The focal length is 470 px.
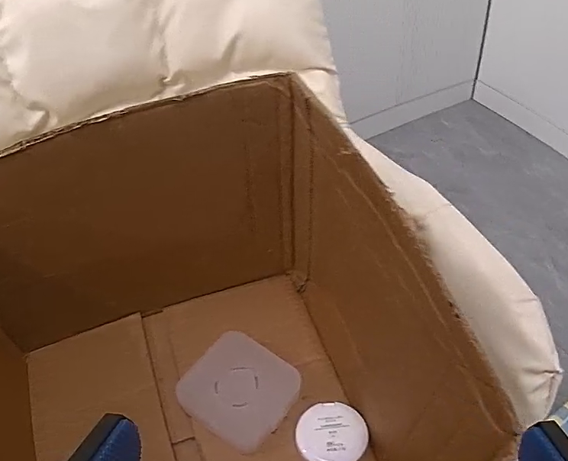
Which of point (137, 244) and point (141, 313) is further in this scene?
point (141, 313)

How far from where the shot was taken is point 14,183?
29.3cm

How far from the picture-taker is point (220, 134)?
0.330 metres

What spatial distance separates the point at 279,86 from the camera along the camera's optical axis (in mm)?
317

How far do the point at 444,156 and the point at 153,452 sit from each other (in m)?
1.169

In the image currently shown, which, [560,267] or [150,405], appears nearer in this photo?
[150,405]

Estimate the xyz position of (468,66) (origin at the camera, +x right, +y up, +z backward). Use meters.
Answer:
(0.589, 0.555, -1.400)

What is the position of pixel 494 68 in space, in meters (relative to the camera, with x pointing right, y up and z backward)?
(0.669, 0.550, -1.367)

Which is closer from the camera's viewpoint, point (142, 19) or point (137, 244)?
point (137, 244)

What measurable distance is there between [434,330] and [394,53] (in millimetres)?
1147

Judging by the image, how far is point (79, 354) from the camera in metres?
0.406

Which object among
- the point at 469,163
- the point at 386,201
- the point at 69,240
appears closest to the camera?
the point at 386,201

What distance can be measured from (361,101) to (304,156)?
3.199ft

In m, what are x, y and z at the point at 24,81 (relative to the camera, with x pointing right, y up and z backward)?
(-0.270, 0.161, -0.418)

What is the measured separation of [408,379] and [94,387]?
11.05 inches

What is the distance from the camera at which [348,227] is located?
0.304m

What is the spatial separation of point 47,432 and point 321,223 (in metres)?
0.303

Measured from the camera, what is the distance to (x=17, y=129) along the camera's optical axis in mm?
427

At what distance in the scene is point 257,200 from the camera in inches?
15.17

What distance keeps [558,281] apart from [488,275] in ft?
2.615

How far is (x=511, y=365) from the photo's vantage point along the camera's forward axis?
11.50 inches

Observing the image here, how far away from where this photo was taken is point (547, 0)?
1071mm

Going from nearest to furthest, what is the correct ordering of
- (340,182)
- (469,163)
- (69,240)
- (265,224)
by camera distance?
(340,182), (69,240), (265,224), (469,163)
